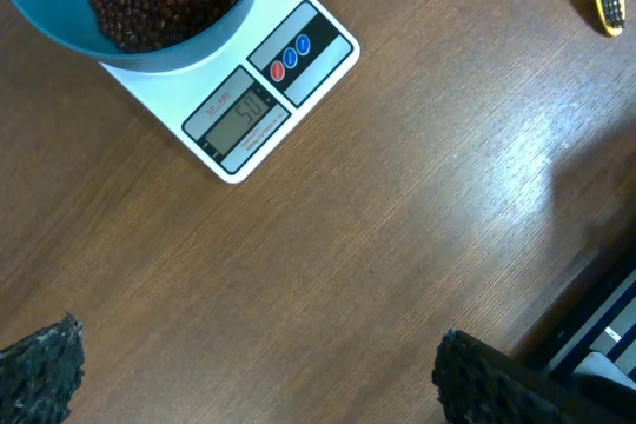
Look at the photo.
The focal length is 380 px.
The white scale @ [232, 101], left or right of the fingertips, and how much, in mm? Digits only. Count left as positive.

+25

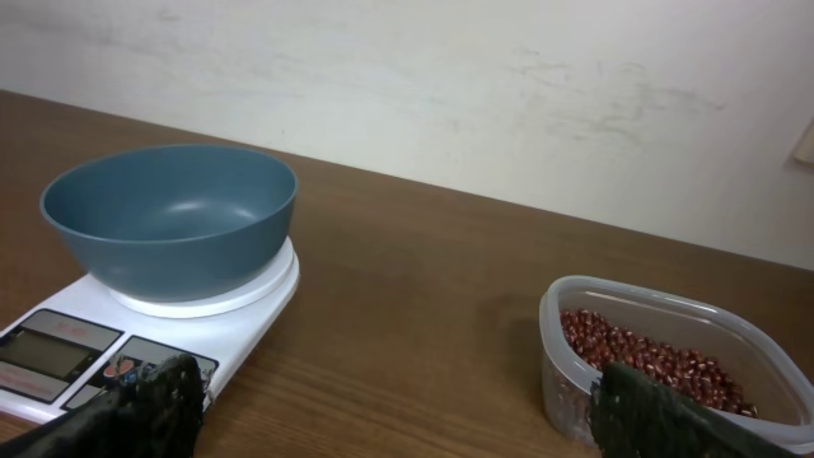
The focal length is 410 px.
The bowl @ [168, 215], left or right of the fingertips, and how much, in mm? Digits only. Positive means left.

+214

